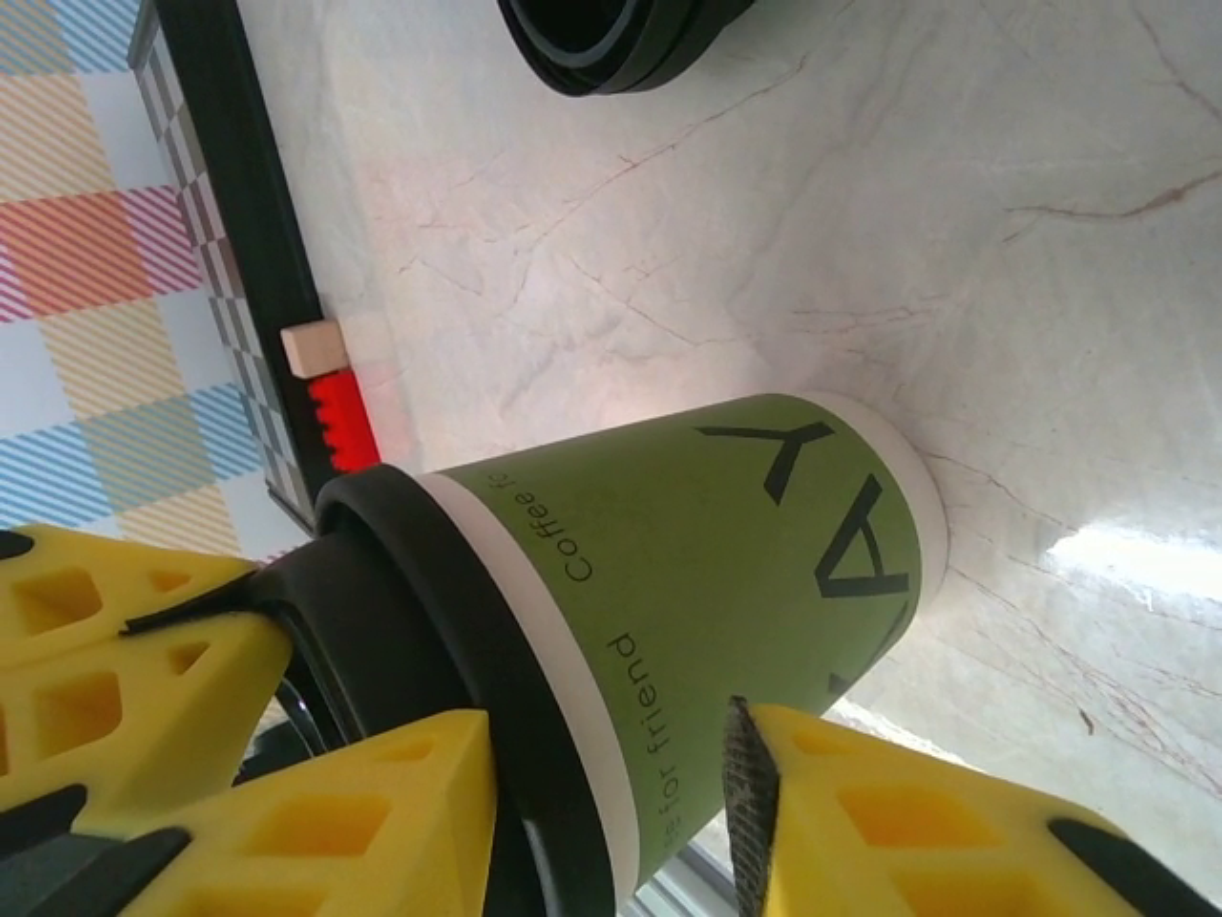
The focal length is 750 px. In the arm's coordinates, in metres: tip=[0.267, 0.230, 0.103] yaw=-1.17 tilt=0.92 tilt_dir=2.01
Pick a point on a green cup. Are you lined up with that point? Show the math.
Green cup: at (764, 554)
Going straight down, the gripper lands at: (630, 734)
Gap right in the image ≈ -0.014 m (as if seen from straight overhead; perspective puts the point's pixel right of the landing spot)
Gap up in the image ≈ 0.003 m
Image right, in the arm's axes = (cos(yaw), sin(yaw)) = (cos(-1.17), sin(-1.17)) = (0.390, -0.921)
Image up, in the arm's axes = (-sin(yaw), cos(yaw)) = (0.921, 0.390)
Move = gap right * image right + gap up * image up = -0.014 * (0.390, -0.921) + 0.003 * (0.921, 0.390) = (-0.003, 0.014) m
Target = tip + move = (0.267, 0.230) + (-0.003, 0.014) = (0.264, 0.244) m
Length of the move = sqrt((-0.003)^2 + 0.014^2) = 0.014 m
Lined up (within 0.02 m)? 0.014 < 0.02, so yes
